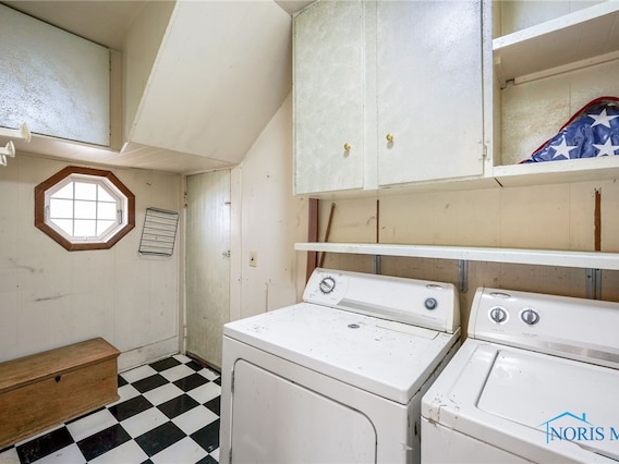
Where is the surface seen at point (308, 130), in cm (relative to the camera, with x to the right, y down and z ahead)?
(0, -54, 164)

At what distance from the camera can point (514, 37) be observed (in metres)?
1.09

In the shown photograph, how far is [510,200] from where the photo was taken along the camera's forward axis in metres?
1.36

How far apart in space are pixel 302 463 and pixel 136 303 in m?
2.40

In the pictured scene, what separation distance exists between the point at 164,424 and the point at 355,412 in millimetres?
1765

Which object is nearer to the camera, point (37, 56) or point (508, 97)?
point (508, 97)

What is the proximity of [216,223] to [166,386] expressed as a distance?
1403 mm

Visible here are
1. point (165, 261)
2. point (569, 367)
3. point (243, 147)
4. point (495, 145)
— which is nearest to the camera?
point (569, 367)

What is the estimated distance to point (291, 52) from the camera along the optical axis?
195 cm

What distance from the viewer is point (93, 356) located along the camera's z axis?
2237 millimetres

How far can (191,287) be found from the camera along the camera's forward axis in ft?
10.1

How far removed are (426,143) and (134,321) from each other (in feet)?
9.45

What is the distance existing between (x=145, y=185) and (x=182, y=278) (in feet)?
3.19

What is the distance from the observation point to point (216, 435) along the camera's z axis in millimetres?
1989

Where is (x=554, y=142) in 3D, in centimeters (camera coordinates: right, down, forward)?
(94, -35, 117)

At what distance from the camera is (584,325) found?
1.03 meters

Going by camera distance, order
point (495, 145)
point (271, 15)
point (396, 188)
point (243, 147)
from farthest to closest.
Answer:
point (243, 147) → point (271, 15) → point (396, 188) → point (495, 145)

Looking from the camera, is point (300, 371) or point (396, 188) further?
point (396, 188)

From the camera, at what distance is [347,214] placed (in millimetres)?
1905

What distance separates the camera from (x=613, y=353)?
944 mm

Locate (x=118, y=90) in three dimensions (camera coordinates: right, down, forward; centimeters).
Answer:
(-133, -98, 216)

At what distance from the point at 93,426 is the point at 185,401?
0.57 meters
